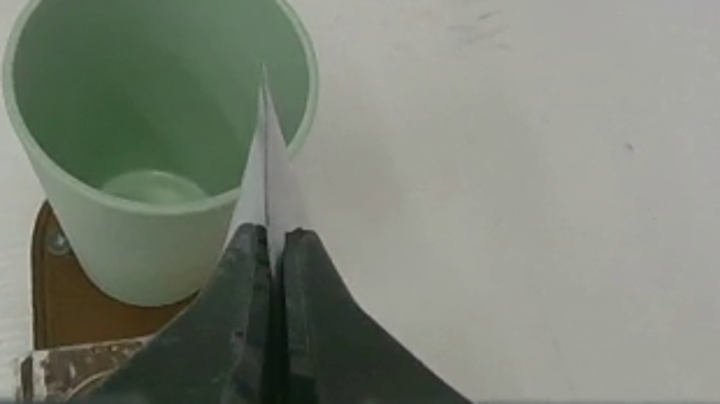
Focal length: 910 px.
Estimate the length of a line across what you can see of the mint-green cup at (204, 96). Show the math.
Physical span: about 8.6 cm
Opposite edges: (40, 175), (310, 46)
Span in pixels = sqrt((310 - 40)^2 + (175 - 46)^2) = 299 px
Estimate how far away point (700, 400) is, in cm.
40.0
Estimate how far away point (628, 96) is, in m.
0.473
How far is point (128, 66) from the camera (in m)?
0.311
